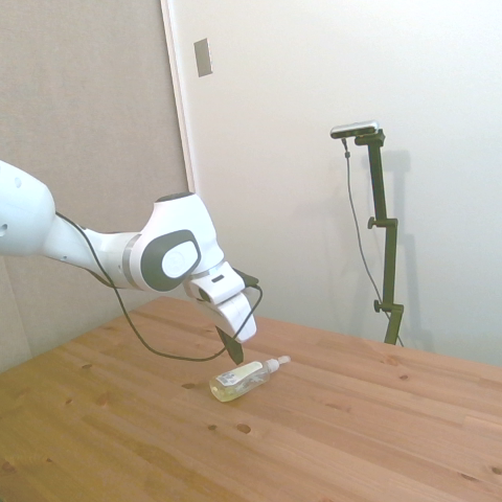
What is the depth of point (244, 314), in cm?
67.2
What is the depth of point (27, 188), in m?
0.469
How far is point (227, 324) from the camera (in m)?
0.697
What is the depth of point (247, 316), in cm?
67.4
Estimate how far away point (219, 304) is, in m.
0.670
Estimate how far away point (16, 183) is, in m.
0.460
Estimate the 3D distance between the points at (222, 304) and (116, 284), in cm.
17.7
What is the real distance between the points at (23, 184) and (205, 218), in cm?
28.8
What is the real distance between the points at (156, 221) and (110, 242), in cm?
9.4
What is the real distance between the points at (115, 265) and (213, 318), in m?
0.210
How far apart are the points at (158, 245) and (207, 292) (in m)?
0.120
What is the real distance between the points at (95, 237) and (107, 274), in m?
0.062
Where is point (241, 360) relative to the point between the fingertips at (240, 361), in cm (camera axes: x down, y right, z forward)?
-0.4, 0.2, -0.9
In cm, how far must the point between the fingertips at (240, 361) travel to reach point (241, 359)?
1.2
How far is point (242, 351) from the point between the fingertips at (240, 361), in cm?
2.7
